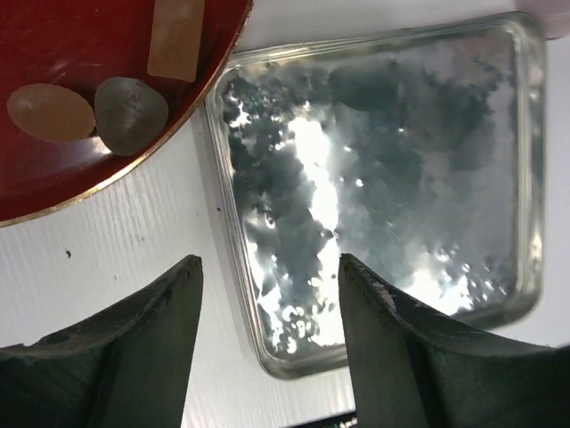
Give me the range from the camera to pixel (125, 346). -> 7.0 cm.
is the camera less than 10 cm away from pixel (345, 192) -> No.
Which one is closer to the lens, pixel (271, 300) or pixel (451, 327), in this image? -> Pixel (451, 327).
Give the depth of pixel (261, 277) relative to the camera. -> 22.2 cm.
What depth does the camera see pixel (370, 187) at? -> 22.3 cm.
